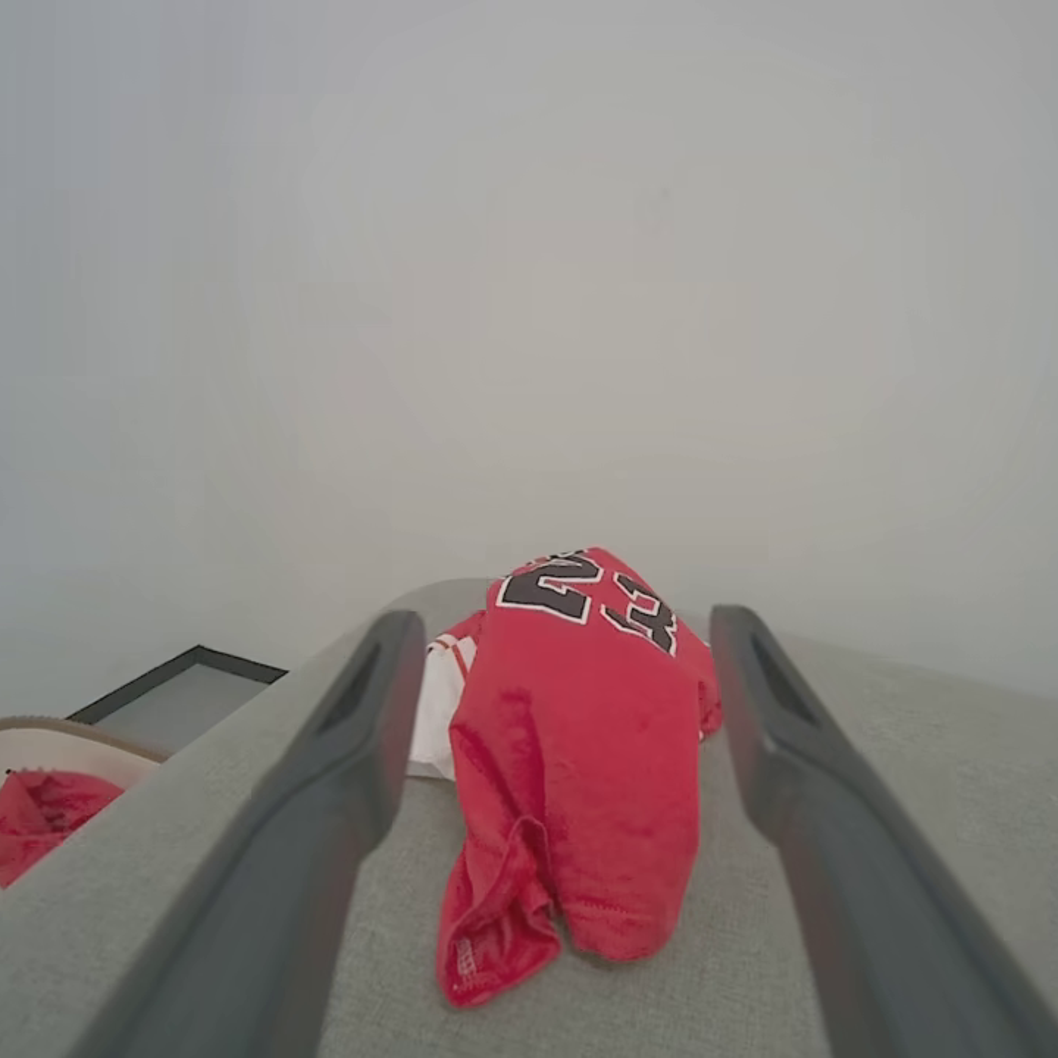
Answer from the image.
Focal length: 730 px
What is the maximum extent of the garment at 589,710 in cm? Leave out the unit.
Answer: 18.0
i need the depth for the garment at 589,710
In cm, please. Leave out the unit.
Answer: 28.9
